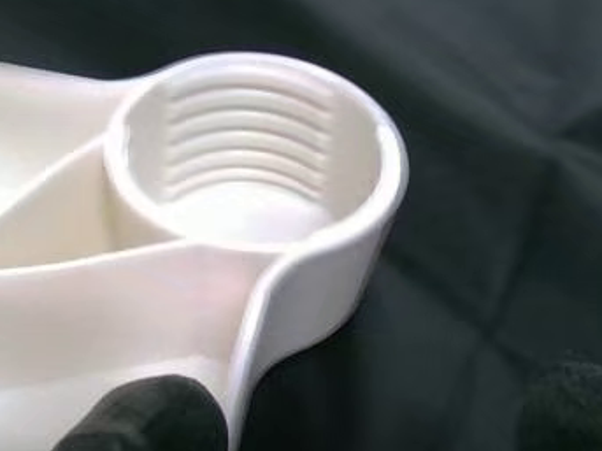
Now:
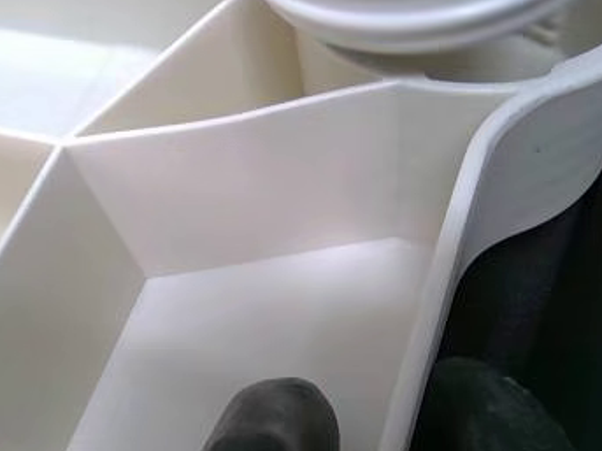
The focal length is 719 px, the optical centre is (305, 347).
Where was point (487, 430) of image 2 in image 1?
on the gripper
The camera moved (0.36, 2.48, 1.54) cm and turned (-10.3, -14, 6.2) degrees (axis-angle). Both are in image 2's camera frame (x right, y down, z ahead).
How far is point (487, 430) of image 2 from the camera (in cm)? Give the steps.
Same point in image 1: it moves with the camera, so can't triangulate
Estimated depth ≈ 7.2 cm
